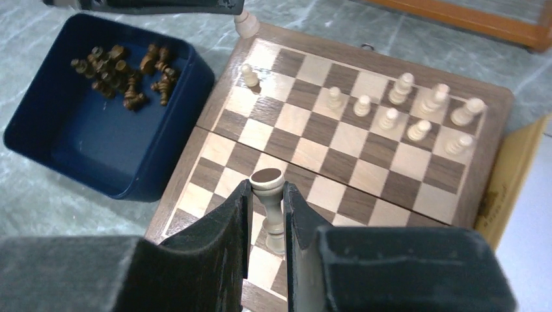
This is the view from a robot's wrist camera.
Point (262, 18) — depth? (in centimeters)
~36.3 centimeters
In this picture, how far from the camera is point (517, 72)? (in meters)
~0.294 meters
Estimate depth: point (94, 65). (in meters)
~0.356 meters
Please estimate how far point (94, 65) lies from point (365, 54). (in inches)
~13.1 inches
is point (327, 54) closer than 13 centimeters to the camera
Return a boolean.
false
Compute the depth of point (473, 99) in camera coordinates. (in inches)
~9.5 inches
